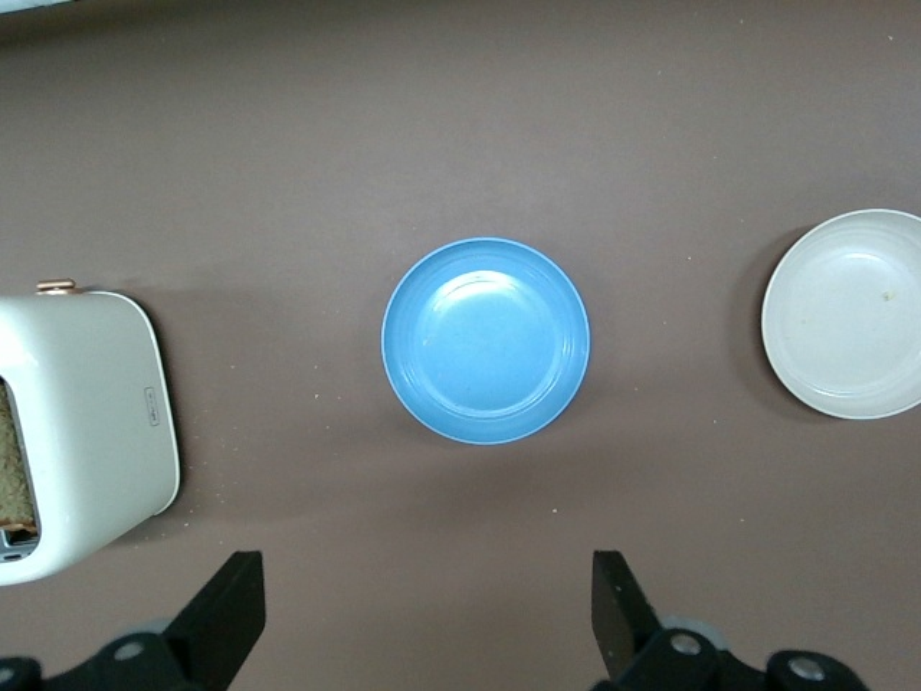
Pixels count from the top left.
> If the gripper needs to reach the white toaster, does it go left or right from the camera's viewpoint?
left
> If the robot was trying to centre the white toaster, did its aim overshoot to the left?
no
